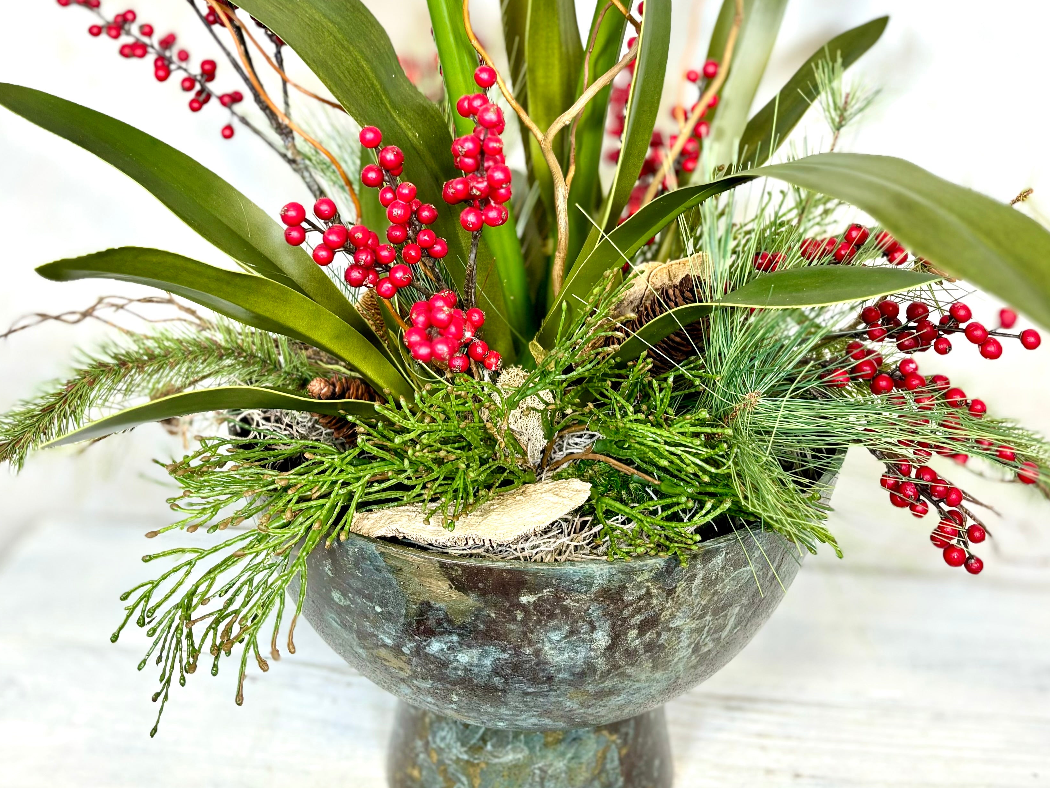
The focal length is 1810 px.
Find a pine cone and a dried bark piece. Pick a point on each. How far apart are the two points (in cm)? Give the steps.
Pine cone: at (679, 338), depth: about 97.6 cm
Dried bark piece: at (480, 518), depth: about 90.9 cm
Difference in the image plane: about 13.5 cm
Depth difference = 97.6 - 90.9 = 6.7 cm
Straight-line distance = sqrt(difference in the image plane^2 + depth difference^2) = sqrt(13.5^2 + 6.7^2) = 15.1 cm
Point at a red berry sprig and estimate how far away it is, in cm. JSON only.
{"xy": [930, 329], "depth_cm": 98.0}
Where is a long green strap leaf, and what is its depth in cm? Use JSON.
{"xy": [938, 241], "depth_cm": 75.6}
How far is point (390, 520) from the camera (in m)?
0.913
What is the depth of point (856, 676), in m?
1.257
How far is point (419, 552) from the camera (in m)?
0.903
